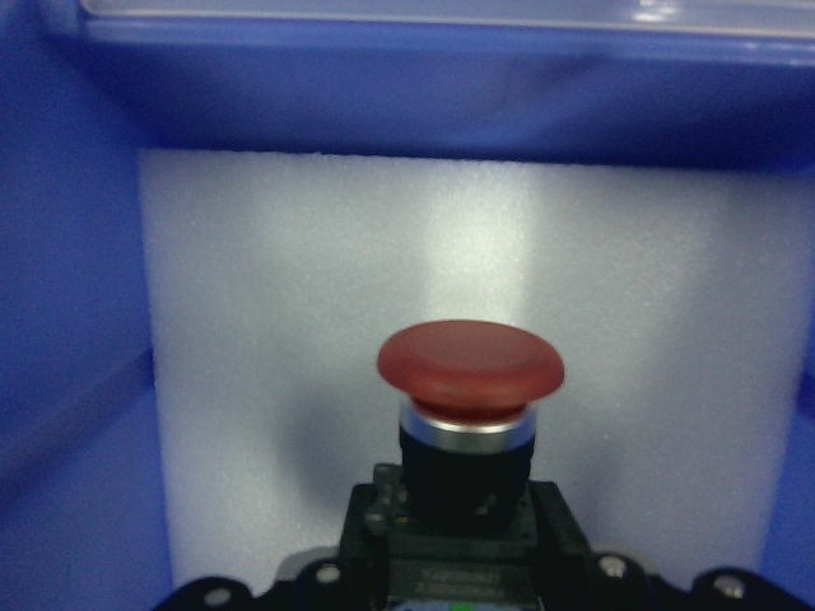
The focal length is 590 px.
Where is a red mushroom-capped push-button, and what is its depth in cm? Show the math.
Position in the image: (467, 372)
Edge pixels: (378, 363), (562, 380)
Apparent size = sqrt((562 - 378)**2 + (380 - 363)**2) = 185 px
True size ~ 4.0 cm
Depth = focal length * true size / apparent size = 590 * 4.0 / 185 = 12.8 cm
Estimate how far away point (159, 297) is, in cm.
15.6
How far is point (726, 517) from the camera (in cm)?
16.9
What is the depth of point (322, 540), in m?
0.174
